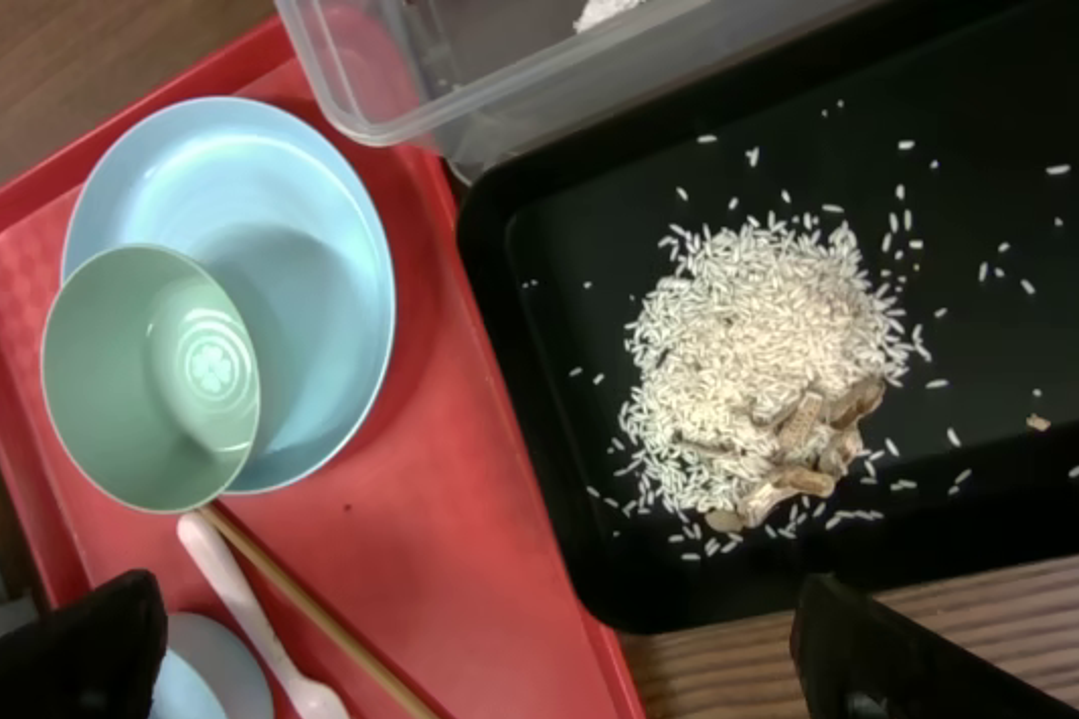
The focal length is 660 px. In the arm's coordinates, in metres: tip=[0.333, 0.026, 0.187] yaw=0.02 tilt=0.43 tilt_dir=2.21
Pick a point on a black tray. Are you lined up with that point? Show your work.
Black tray: pixel (990, 82)
Going straight down, the gripper lands at: (597, 408)
Error right in the picture ≈ 0.136 m
Error up in the picture ≈ 0.122 m
Picture right, in the arm's axes = (cos(yaw), sin(yaw)) = (cos(0.02), sin(0.02)) = (1.000, 0.020)
Picture up, in the arm's axes = (-sin(yaw), cos(yaw)) = (-0.020, 1.000)
Move = error right × picture right + error up × picture up = 0.136 × (1.000, 0.020) + 0.122 × (-0.020, 1.000) = (0.134, 0.125) m
Goal = tip + move = (0.333, 0.026) + (0.134, 0.125) = (0.467, 0.151) m
Length of the move = √(0.134² + 0.125²) = 0.183 m
Lined up (within 0.02 m)? 0.183 ≥ 0.02, so no
